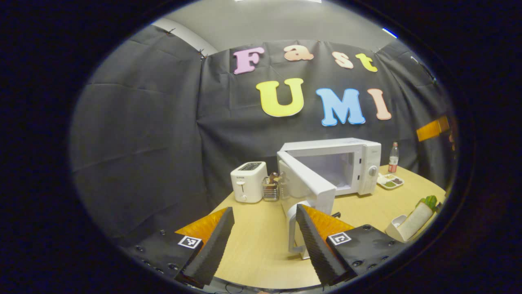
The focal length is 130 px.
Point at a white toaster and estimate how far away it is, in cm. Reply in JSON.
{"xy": [247, 176], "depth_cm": 57.0}
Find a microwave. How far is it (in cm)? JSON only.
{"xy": [341, 166], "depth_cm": 59.9}
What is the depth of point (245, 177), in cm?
57.2
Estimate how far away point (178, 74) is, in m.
0.72
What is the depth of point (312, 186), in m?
0.17
